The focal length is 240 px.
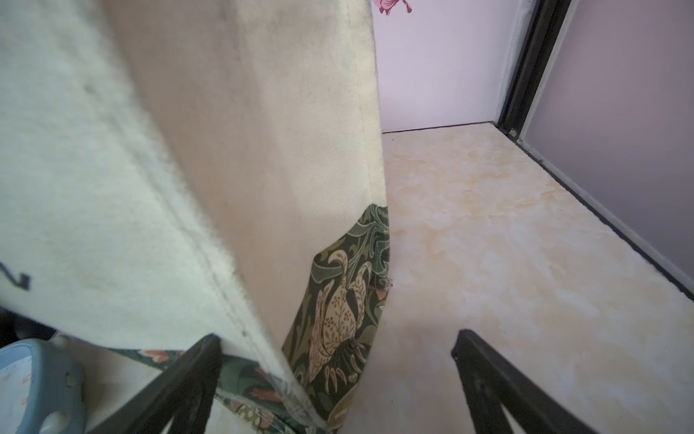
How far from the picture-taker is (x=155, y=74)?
4.9 cm

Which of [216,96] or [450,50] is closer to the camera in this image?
[216,96]

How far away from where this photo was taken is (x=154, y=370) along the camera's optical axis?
0.187 m

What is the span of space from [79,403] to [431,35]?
0.558m

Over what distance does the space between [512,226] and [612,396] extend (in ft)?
0.454

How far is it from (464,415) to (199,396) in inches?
6.10

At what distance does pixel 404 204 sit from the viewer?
297 mm

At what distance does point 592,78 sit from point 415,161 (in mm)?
245

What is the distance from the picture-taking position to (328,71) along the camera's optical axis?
111mm

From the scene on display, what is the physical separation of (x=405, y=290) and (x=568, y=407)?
11.5cm

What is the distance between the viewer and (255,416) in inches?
5.99

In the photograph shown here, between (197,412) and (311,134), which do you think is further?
(311,134)

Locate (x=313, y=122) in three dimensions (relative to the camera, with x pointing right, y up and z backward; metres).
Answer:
(-0.011, 0.037, -0.112)

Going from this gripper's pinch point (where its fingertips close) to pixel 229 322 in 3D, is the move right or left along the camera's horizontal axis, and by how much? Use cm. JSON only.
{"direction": "left", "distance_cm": 3.7}

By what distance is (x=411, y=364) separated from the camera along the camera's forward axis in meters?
0.173

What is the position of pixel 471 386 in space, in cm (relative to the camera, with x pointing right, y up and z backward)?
(4.7, -5.9, -8.6)

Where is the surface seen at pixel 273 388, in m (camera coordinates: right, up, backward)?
(-0.027, -0.069, -0.100)

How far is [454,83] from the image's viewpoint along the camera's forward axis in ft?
1.425

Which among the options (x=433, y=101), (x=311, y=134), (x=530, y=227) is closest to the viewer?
(x=311, y=134)

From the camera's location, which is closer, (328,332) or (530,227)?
(328,332)

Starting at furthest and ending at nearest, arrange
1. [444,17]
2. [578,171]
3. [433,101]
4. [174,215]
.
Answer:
[433,101]
[444,17]
[578,171]
[174,215]

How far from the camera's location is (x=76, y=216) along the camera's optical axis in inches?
2.41

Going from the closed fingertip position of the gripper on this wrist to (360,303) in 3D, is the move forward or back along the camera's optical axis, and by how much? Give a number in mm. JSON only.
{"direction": "forward", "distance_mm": 81}

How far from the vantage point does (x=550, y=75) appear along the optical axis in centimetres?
38.1

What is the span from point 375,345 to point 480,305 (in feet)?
0.301

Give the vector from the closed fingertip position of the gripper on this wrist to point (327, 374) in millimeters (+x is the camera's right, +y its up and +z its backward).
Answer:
(-7, -46, -56)

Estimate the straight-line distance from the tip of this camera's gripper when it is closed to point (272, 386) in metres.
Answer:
0.033
